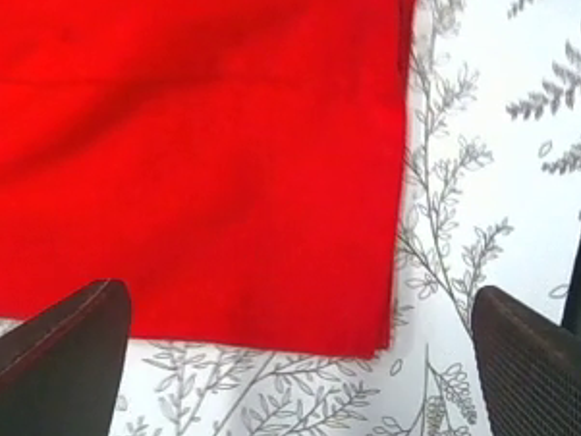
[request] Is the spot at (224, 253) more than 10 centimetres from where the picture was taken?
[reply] Yes
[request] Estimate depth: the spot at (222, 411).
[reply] The camera sees the spot at (222, 411) at a depth of 24.0 centimetres.
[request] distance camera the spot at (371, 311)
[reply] As far as I can tell, the spot at (371, 311) is 22.2 centimetres from the camera.
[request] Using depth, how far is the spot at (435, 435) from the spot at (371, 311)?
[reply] The Euclidean distance from the spot at (435, 435) to the spot at (371, 311) measures 4.6 centimetres.
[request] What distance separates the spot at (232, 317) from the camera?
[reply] In camera coordinates, the spot at (232, 317) has a depth of 23.3 centimetres.
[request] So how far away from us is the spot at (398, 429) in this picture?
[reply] Relative to the camera, the spot at (398, 429) sits at a depth of 23.5 centimetres.
